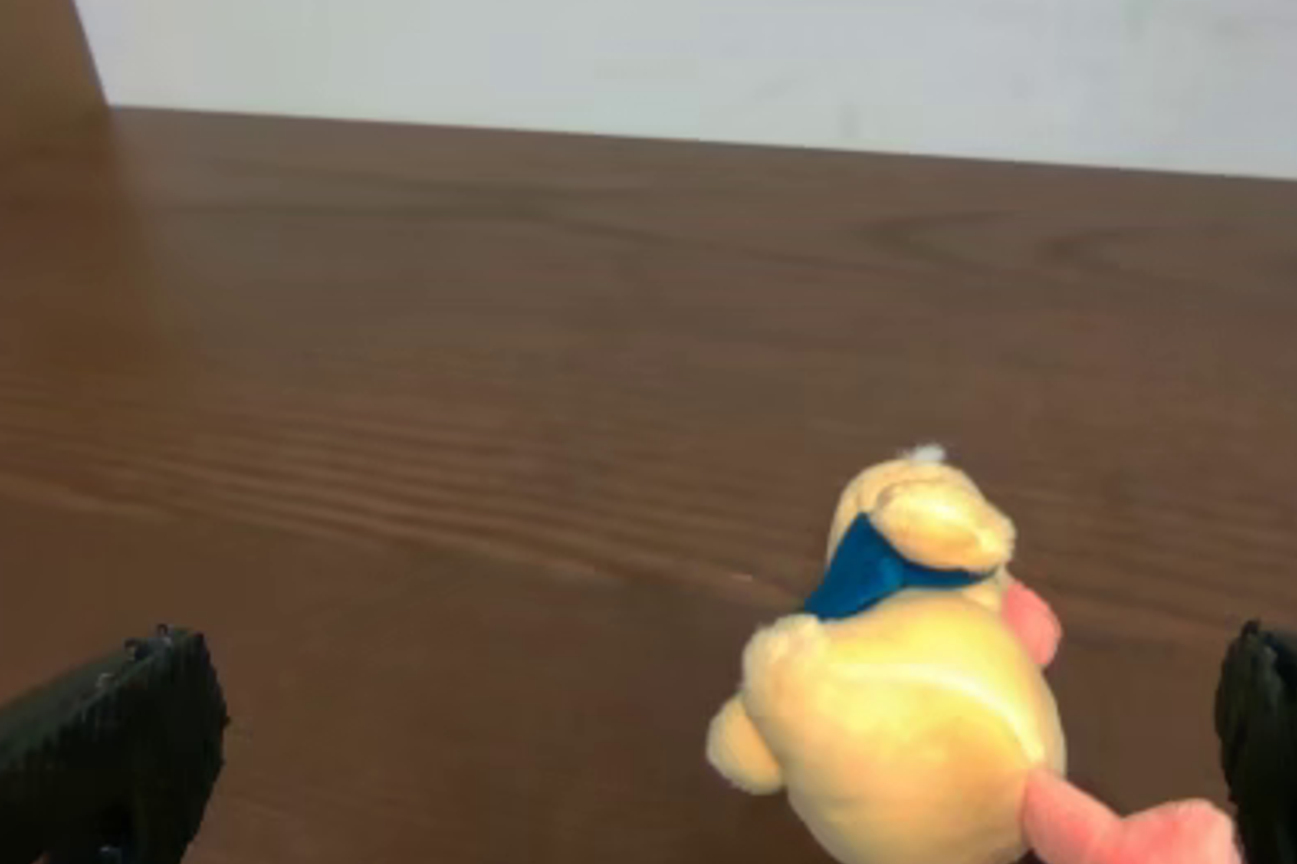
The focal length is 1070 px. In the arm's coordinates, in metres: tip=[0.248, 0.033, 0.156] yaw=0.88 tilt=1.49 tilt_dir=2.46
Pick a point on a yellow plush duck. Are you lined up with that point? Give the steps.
Yellow plush duck: at (884, 721)
Going straight down, the gripper lands: below the image
Gap right in the image ≈ 0.037 m
Gap up in the image ≈ 0.082 m
Image right, in the arm's axes = (cos(yaw), sin(yaw)) = (cos(0.88), sin(0.88)) = (0.637, 0.771)
Image up, in the arm's axes = (-sin(yaw), cos(yaw)) = (-0.771, 0.637)
Move = gap right * image right + gap up * image up = 0.037 * (0.637, 0.771) + 0.082 * (-0.771, 0.637) = (-0.040, 0.081) m
Goal = tip + move = (0.248, 0.033) + (-0.040, 0.081) = (0.208, 0.114) m
Distance to move = sqrt((-0.040)^2 + 0.081^2) = 0.090 m
Lined up (within 0.02 m)? 0.090 >= 0.02, so no
